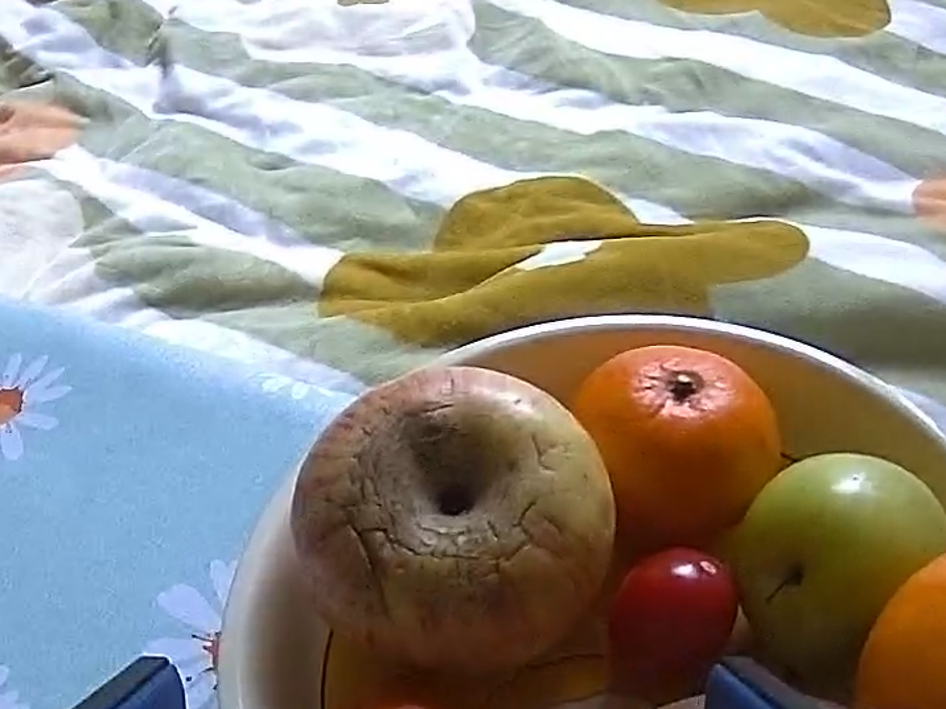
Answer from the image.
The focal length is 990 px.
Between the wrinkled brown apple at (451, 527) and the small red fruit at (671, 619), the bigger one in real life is the wrinkled brown apple.
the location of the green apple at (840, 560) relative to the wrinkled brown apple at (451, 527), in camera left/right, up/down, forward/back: 8.7 cm right, 0.8 cm down and 0.1 cm back
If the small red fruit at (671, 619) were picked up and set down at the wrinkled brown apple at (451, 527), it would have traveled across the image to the left.
